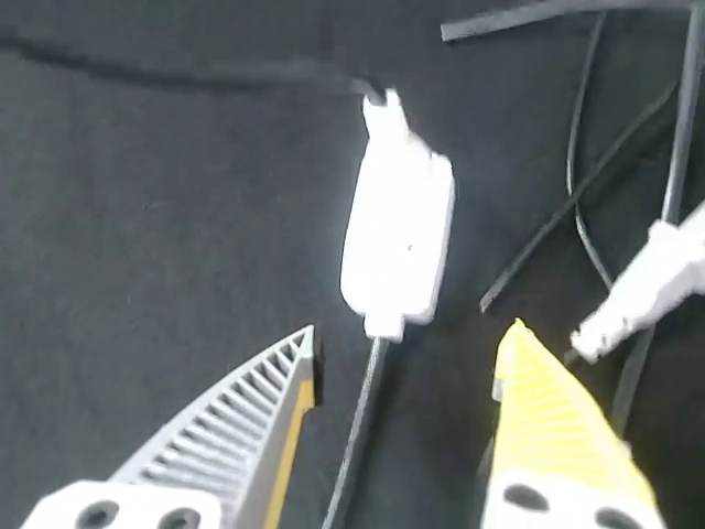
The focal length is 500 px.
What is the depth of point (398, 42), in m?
0.21
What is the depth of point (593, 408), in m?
0.10
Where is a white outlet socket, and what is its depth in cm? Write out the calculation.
Location: (397, 238)
Endpoints: (353, 210), (449, 224)
Apparent size = sqrt((449 - 353)^2 + (224 - 210)^2) = 97 px
True size: about 3.1 cm
Depth = focal length * true size / apparent size = 500 * 3.1 / 97 = 16.0 cm
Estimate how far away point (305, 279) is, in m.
0.18
